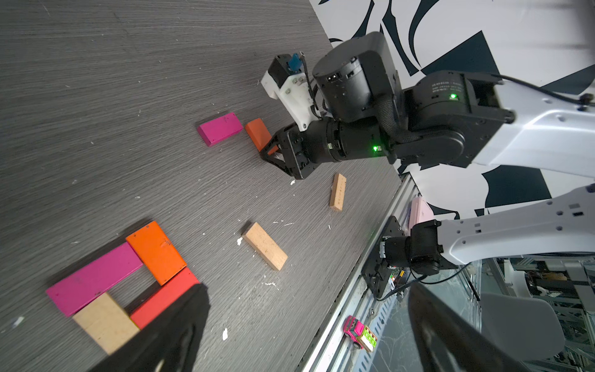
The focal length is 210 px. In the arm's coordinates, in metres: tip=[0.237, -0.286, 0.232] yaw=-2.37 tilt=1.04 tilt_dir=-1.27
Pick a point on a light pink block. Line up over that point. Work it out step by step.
Light pink block: pixel (77, 290)
Spot straight below the gripper: (194, 282)
Offset right in the picture ≈ -0.098 m
Offset up in the picture ≈ -0.003 m
Picture right, in the arm's axes = (cos(yaw), sin(yaw)) = (cos(-2.37), sin(-2.37)) = (-0.717, -0.697)
Picture up, in the arm's axes = (-sin(yaw), cos(yaw)) = (0.697, -0.717)
Move = offset right * picture right + offset up * picture up = -0.098 * (-0.717, -0.697) + (-0.003) * (0.697, -0.717) = (0.068, 0.070) m
New position = tip + move = (0.237, -0.286) + (0.068, 0.070) = (0.305, -0.216) m
Distance to move = sqrt(0.068^2 + 0.070^2) = 0.098 m
Already lined up (within 0.02 m)? 0.098 >= 0.02, so no
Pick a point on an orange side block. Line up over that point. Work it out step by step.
Orange side block: pixel (149, 242)
Spot straight below the gripper: (194, 282)
Offset right in the picture ≈ -0.055 m
Offset up in the picture ≈ 0.038 m
Picture right, in the arm's axes = (cos(yaw), sin(yaw)) = (cos(-2.37), sin(-2.37)) = (-0.717, -0.697)
Picture up, in the arm's axes = (-sin(yaw), cos(yaw)) = (0.697, -0.717)
Move = offset right * picture right + offset up * picture up = -0.055 * (-0.717, -0.697) + 0.038 * (0.697, -0.717) = (0.066, 0.011) m
New position = tip + move = (0.237, -0.286) + (0.066, 0.011) = (0.303, -0.275) m
Distance to move = sqrt(0.066^2 + 0.011^2) = 0.067 m
Already lined up (within 0.02 m)? 0.067 >= 0.02, so no
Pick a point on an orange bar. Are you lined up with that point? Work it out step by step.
Orange bar: pixel (257, 129)
Spot straight below the gripper: (194, 282)
Offset right in the picture ≈ 0.053 m
Offset up in the picture ≈ 0.219 m
Picture right, in the arm's axes = (cos(yaw), sin(yaw)) = (cos(-2.37), sin(-2.37)) = (-0.717, -0.697)
Picture up, in the arm's axes = (-sin(yaw), cos(yaw)) = (0.697, -0.717)
Move = offset right * picture right + offset up * picture up = 0.053 * (-0.717, -0.697) + 0.219 * (0.697, -0.717) = (0.115, -0.194) m
New position = tip + move = (0.237, -0.286) + (0.115, -0.194) = (0.352, -0.480) m
Distance to move = sqrt(0.115^2 + (-0.194)^2) = 0.226 m
Lined up (within 0.02 m)? 0.226 >= 0.02, so no
